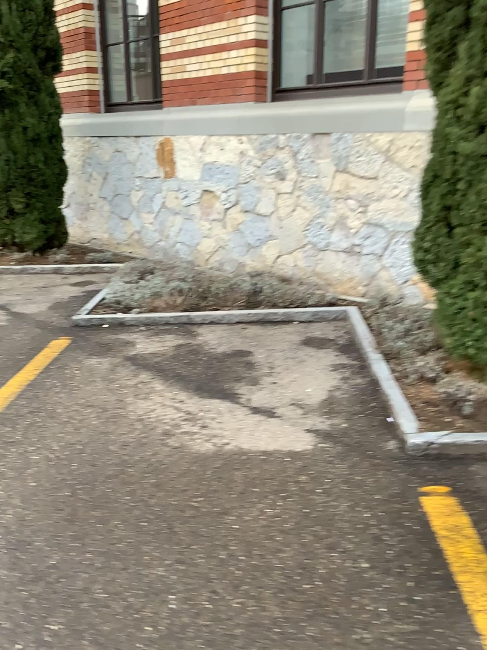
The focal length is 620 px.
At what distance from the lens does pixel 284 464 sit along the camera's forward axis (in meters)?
2.85

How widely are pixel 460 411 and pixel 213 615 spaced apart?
1.68 m

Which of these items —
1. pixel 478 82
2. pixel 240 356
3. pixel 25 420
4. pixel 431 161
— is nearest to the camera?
pixel 478 82

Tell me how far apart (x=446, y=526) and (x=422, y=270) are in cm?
142

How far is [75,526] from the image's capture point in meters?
2.42

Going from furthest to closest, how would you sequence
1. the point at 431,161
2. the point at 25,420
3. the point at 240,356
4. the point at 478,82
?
1. the point at 240,356
2. the point at 25,420
3. the point at 431,161
4. the point at 478,82

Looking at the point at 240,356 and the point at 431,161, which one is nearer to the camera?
the point at 431,161

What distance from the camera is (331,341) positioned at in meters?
4.51

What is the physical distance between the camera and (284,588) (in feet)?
6.74

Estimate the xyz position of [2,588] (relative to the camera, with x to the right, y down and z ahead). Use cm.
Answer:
(-82, 90, 209)

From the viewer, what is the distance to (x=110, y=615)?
1955mm

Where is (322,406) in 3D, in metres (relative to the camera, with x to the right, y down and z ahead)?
(0.44, 0.45, 3.45)

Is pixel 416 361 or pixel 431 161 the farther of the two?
pixel 416 361

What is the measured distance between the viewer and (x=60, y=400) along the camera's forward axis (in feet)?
12.0

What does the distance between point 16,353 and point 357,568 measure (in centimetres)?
321

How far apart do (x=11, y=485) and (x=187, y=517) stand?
86 cm

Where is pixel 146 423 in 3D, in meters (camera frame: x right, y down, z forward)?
(-0.52, 0.53, 3.33)

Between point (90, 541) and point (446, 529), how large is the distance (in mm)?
1333

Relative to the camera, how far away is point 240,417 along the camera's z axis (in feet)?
11.0

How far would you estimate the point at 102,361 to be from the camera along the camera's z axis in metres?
4.29

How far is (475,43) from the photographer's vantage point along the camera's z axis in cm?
274

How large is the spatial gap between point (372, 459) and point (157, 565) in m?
1.15
